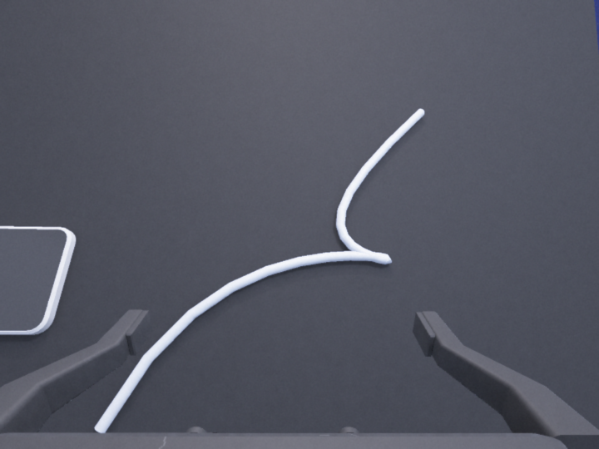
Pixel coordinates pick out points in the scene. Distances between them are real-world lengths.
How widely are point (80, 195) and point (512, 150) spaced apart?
368 millimetres

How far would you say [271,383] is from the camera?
0.20 m

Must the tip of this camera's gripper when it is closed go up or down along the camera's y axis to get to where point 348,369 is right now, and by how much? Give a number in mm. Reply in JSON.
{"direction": "down", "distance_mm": 56}

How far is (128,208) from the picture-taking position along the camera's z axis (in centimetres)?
24.5

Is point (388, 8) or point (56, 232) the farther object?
point (388, 8)

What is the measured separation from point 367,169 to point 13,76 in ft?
1.09

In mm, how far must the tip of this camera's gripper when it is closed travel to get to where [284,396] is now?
98

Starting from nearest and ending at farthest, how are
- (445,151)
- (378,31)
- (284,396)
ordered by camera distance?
(284,396)
(445,151)
(378,31)

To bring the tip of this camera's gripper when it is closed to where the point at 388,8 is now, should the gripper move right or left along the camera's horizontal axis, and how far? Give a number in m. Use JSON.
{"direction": "right", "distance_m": 0.105}

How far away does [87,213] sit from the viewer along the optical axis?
241 millimetres

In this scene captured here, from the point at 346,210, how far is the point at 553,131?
0.715 feet

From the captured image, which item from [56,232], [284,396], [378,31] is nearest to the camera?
[284,396]

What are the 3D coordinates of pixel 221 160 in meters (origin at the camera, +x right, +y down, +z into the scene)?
(-0.065, -0.054, 0.266)

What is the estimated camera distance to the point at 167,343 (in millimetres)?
205

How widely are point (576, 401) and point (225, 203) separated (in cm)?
27.8

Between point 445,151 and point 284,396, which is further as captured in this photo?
point 445,151

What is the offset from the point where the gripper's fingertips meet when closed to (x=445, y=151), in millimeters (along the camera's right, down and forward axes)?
(136, -105, 149)

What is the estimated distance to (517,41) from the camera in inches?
13.46

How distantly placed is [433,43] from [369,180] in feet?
0.61

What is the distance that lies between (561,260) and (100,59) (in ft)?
1.44

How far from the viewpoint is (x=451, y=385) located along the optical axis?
20.8 centimetres

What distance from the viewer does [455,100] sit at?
0.999 ft

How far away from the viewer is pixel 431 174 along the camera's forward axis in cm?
27.1

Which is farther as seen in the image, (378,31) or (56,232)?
(378,31)

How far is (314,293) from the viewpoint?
0.23 m

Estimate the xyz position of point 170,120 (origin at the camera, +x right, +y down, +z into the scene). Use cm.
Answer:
(-11.3, -9.1, 27.8)

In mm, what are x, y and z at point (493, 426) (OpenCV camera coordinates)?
(123, 128, 200)
